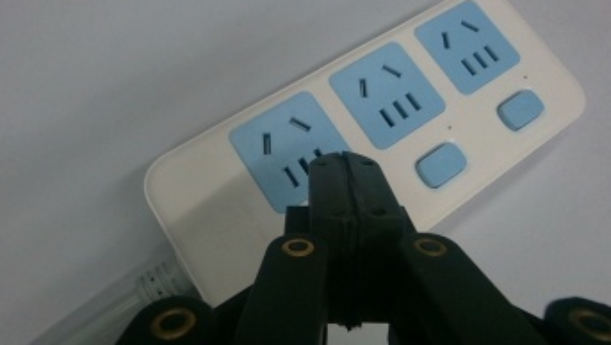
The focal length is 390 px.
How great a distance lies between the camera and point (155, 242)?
15.1cm

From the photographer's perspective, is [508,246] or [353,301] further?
[508,246]

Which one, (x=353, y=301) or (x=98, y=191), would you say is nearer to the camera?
(x=353, y=301)

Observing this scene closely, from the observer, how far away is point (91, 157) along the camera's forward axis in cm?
15.7

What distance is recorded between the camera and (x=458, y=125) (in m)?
0.144

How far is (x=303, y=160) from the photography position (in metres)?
0.134

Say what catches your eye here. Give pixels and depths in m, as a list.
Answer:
- socket (289,144): 0.134 m
- power strip (196,187): 0.128 m

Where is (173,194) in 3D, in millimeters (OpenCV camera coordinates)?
(-43, 7, 127)

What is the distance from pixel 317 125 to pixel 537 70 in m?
0.095

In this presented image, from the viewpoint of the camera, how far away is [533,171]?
0.581 ft

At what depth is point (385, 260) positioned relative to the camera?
0.259 ft

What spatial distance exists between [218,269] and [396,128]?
0.257 feet

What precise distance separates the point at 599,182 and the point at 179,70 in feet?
0.656

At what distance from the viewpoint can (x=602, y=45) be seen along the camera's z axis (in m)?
0.199

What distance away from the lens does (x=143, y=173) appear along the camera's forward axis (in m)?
0.157

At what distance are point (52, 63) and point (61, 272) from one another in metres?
0.089

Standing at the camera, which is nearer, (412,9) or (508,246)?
(508,246)

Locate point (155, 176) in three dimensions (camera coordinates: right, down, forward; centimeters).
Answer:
(-4.9, 0.1, 12.8)
